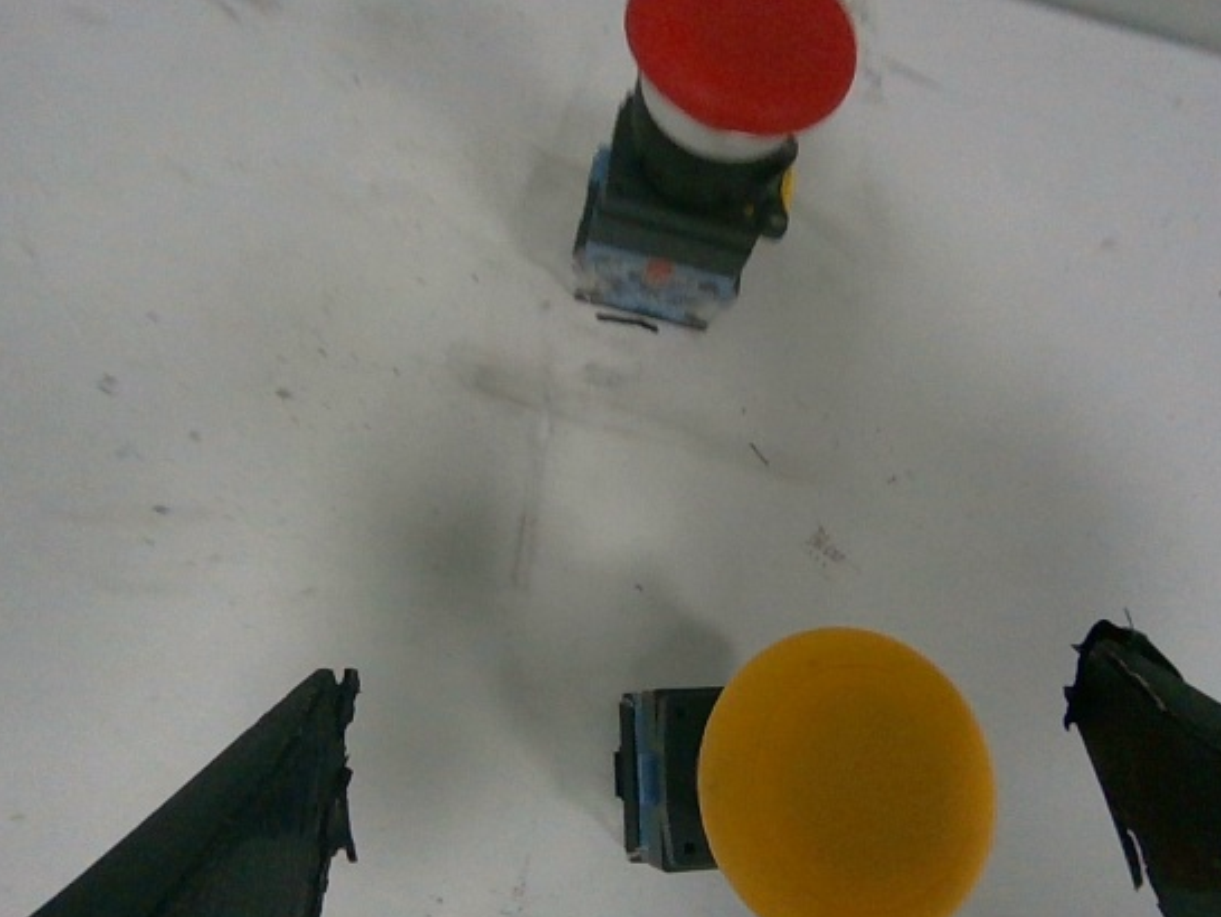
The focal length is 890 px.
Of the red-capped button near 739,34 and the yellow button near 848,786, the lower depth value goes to the yellow button.
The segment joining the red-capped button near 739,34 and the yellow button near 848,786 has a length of 4.5 in.
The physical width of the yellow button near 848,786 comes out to 1.5 in.
